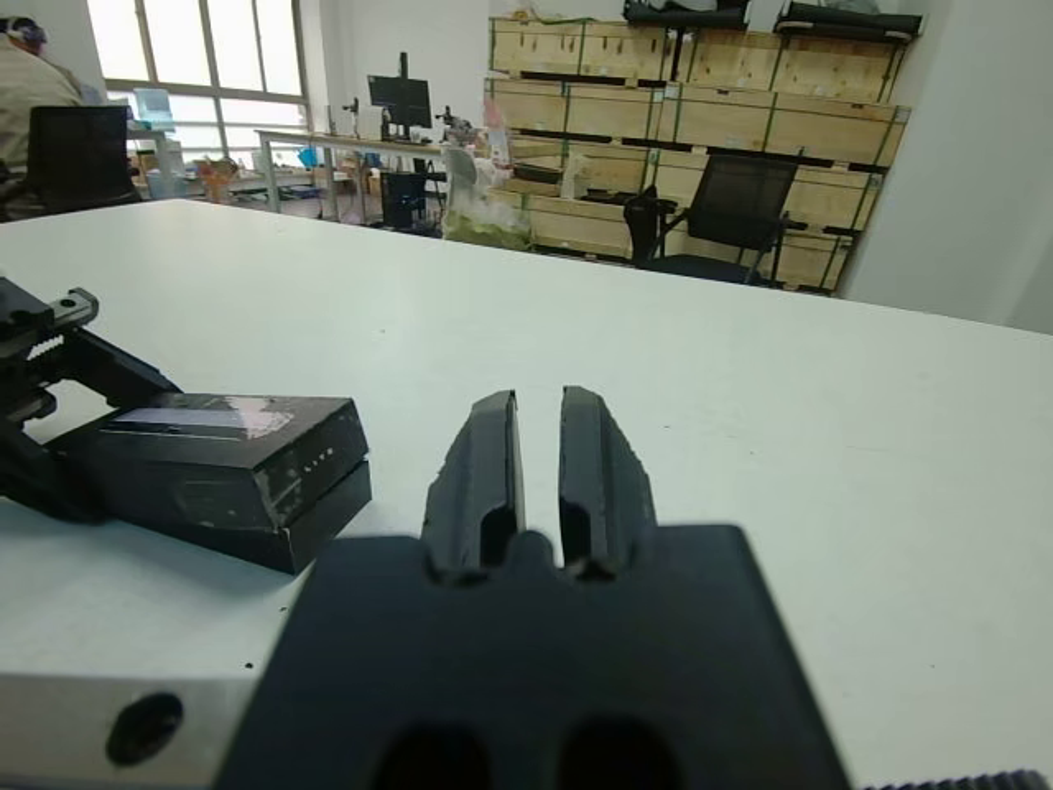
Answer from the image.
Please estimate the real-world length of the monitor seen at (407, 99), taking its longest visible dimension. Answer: 0.42 meters
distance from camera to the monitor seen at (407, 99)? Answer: 3.38 meters
